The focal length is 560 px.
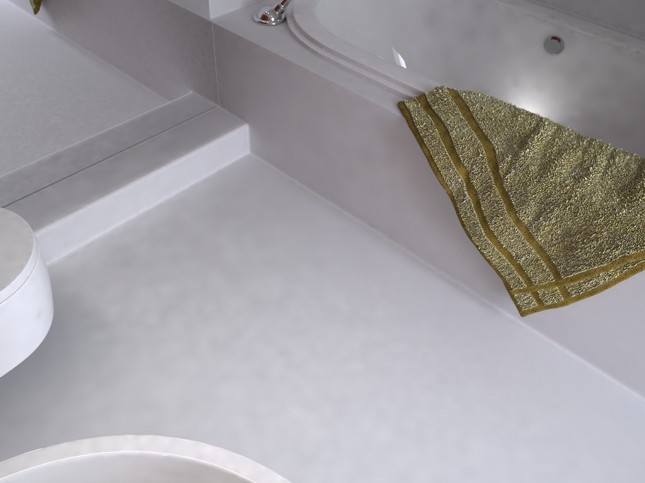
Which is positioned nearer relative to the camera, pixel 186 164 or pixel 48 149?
pixel 48 149

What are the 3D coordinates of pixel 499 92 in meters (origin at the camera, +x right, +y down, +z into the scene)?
(0.70, -0.59, 2.21)

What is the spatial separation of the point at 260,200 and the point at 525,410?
106 cm

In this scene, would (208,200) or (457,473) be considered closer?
(457,473)

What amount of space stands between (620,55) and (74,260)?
1884 mm

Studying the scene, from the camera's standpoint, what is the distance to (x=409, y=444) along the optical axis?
133 centimetres

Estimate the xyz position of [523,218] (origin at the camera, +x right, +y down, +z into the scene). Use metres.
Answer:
(0.50, -0.06, 1.37)

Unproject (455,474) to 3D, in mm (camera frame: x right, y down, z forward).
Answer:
(307, 538, 1289)

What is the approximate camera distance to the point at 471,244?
1.59 m

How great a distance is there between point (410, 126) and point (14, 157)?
112 centimetres

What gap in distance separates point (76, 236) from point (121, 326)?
36cm

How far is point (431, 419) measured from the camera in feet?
4.54

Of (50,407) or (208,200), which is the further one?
(208,200)

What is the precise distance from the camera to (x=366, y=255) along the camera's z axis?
5.81 feet

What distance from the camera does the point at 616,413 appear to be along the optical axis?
142 cm

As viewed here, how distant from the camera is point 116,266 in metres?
1.68

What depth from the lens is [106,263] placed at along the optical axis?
66.4 inches

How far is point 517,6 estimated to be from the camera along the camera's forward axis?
6.67 feet

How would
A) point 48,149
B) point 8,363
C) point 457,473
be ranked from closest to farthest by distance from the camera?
1. point 8,363
2. point 457,473
3. point 48,149

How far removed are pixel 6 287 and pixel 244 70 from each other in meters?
1.12

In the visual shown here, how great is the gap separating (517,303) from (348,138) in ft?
2.27

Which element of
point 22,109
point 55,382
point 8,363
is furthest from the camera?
point 22,109

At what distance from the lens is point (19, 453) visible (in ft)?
4.16
